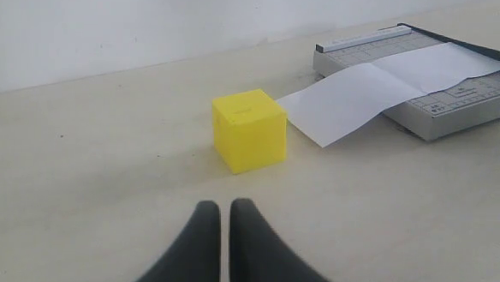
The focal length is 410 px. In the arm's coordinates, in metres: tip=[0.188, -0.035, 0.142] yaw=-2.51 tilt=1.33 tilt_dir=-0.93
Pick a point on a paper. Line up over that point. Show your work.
Paper: at (335, 105)
Going straight down, the gripper lands: below the image
Gap right in the image ≈ 0.139 m
Gap up in the image ≈ 0.333 m
Image right, in the arm's axes = (cos(yaw), sin(yaw)) = (cos(-2.51), sin(-2.51)) = (-0.807, -0.590)
Image up, in the arm's axes = (-sin(yaw), cos(yaw)) = (0.590, -0.807)
Move = gap right × image right + gap up × image up = 0.139 × (-0.807, -0.590) + 0.333 × (0.590, -0.807) = (0.084, -0.351) m
New position = tip + move = (0.188, -0.035) + (0.084, -0.351) = (0.272, -0.386) m
Distance to move = √(0.084² + (-0.351)²) = 0.361 m
Already lined up (within 0.02 m)? 0.361 ≥ 0.02, so no
